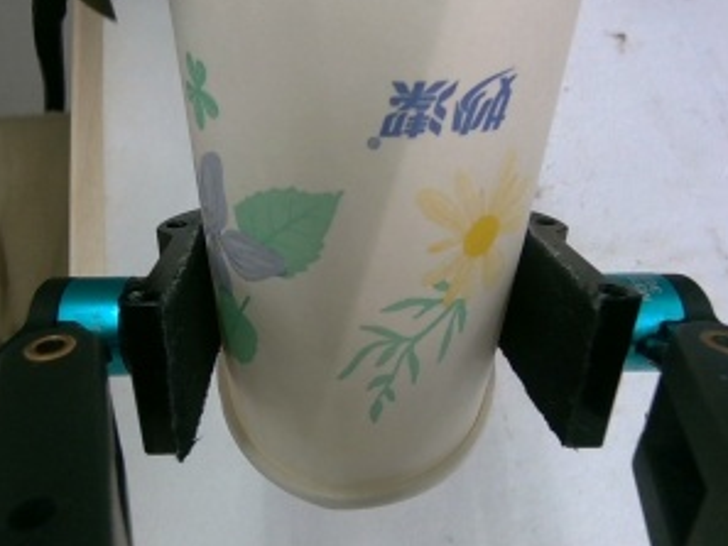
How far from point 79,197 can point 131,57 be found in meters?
0.074

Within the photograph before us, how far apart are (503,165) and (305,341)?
0.131 ft

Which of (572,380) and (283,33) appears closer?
(283,33)

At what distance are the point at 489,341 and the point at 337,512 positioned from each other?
11.0cm

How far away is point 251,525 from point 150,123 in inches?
6.55

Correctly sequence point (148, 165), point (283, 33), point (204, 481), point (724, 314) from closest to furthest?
point (283, 33) < point (204, 481) < point (148, 165) < point (724, 314)

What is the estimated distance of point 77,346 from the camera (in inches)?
2.76

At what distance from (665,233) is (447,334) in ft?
0.652

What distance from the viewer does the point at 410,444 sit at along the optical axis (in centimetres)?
9.9

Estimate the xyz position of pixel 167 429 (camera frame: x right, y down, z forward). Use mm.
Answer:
(-32, 25, 83)

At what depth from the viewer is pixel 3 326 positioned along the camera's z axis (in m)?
0.273

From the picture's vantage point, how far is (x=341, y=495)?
0.102 m

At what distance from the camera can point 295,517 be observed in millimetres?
176

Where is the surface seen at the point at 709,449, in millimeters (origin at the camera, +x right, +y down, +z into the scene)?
(40, 21, 66)

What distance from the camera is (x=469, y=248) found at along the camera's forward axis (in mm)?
82

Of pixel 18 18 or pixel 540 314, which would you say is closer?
pixel 540 314

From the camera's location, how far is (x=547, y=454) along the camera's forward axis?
0.200m

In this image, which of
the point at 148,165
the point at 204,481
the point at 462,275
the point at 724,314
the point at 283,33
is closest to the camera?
the point at 283,33

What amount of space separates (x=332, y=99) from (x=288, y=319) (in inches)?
1.40

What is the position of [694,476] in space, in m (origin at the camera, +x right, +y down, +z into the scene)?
(0.044, 0.027, 0.076)

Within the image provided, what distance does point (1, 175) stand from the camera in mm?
294

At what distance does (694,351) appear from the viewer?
0.077m

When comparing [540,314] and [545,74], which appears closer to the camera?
[545,74]
